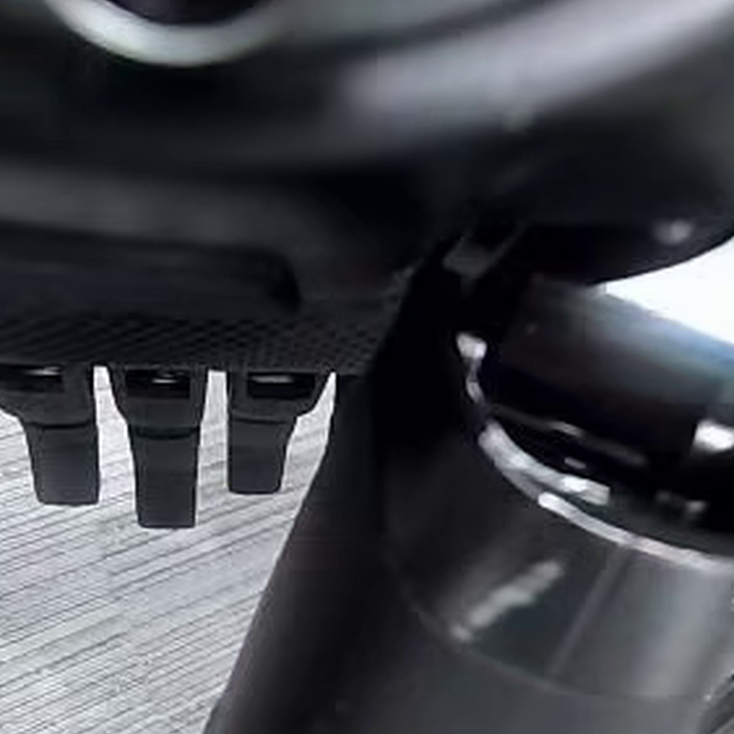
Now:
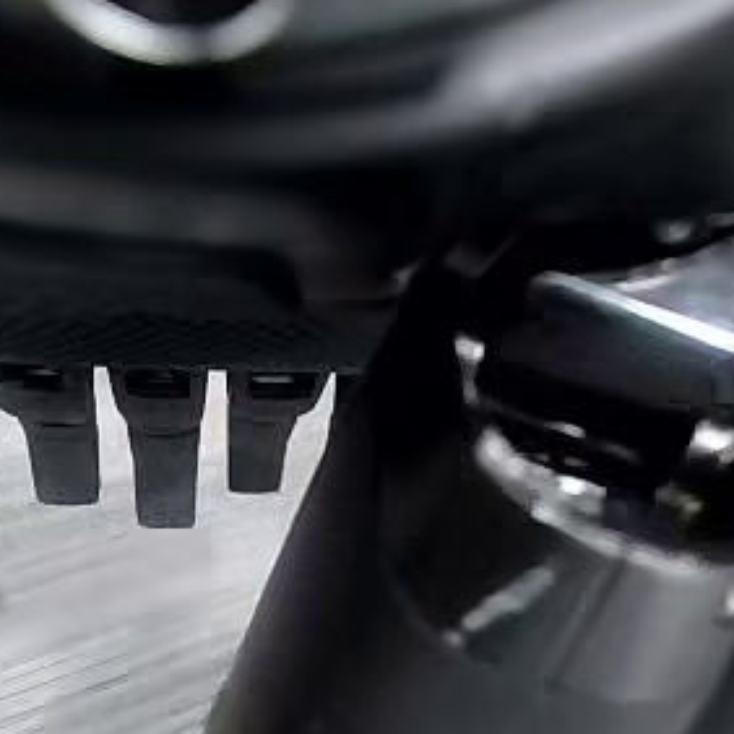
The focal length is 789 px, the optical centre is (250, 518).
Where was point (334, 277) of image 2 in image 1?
on the gripper
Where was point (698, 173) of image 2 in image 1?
on the gripper
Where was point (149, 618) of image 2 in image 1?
hidden
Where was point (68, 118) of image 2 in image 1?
on the gripper
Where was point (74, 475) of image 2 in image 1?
on the gripper
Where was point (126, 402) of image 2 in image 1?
on the gripper
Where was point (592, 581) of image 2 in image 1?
on the gripper
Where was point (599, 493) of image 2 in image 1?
on the gripper
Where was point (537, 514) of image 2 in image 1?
on the gripper
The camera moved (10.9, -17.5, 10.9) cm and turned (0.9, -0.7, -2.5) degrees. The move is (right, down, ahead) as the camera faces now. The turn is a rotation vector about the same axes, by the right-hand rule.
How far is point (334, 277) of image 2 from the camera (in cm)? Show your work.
Match in image 1: it moves with the camera, so can't triangulate
Estimated depth ≈ 6.4 cm
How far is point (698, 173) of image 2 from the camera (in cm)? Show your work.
Match in image 1: it moves with the camera, so can't triangulate
Estimated depth ≈ 5.5 cm
